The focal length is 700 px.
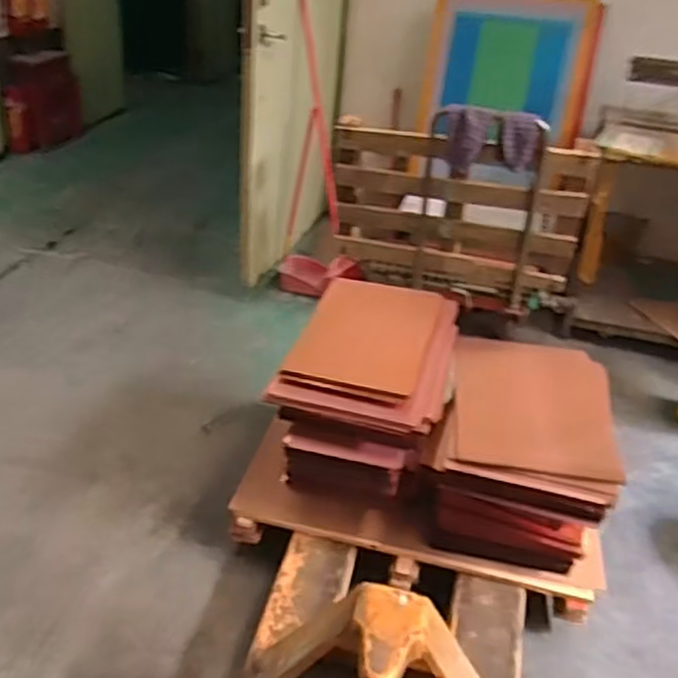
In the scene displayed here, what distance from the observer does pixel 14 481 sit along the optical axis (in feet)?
6.893

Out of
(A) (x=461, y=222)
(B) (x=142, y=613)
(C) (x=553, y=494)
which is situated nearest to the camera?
(C) (x=553, y=494)

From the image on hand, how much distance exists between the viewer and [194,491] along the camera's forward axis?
6.699 feet

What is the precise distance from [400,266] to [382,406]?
4.506ft

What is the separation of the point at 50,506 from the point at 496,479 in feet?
4.108

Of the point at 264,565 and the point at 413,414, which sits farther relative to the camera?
the point at 264,565

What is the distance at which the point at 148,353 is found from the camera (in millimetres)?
2722

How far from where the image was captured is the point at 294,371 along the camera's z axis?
5.391ft

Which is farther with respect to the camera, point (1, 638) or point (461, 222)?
point (461, 222)

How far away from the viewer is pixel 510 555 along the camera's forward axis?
1654 millimetres

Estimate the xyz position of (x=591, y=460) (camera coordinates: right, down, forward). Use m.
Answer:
(0.567, 0.272, 1.578)

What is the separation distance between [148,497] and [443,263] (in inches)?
58.12

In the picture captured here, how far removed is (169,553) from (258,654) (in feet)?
1.749

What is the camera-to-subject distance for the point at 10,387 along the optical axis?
2509mm

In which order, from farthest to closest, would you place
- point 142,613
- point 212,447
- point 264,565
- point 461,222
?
point 461,222, point 212,447, point 264,565, point 142,613

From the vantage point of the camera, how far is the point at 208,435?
91.31 inches

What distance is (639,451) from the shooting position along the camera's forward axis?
240.7 centimetres

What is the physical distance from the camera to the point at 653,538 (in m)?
2.112

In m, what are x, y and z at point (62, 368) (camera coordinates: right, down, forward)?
(-1.033, 0.111, 2.633)

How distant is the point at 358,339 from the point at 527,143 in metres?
1.070

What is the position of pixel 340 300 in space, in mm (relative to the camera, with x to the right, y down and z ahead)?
(4, -101, 1830)

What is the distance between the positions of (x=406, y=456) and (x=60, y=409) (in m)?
1.389
